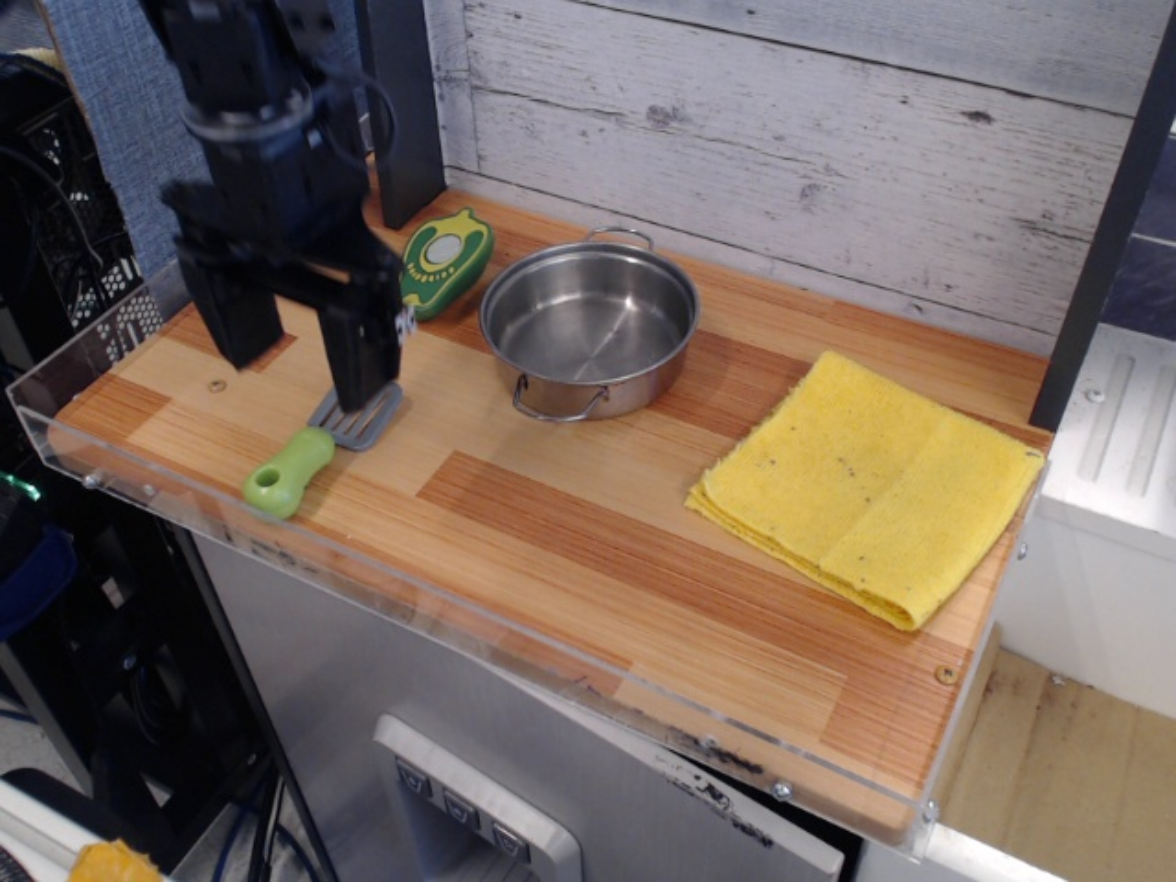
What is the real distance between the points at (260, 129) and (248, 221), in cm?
4.0
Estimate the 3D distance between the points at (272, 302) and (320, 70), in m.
0.098
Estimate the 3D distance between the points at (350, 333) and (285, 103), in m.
0.075
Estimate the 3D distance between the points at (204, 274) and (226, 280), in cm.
1.1
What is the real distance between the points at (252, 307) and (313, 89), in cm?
9.7
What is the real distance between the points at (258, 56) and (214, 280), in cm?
9.9
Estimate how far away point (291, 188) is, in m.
0.360
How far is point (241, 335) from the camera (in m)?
0.422
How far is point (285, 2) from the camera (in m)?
0.321
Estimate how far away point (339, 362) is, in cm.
38.5
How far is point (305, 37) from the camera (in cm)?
33.7
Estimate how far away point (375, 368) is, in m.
0.405
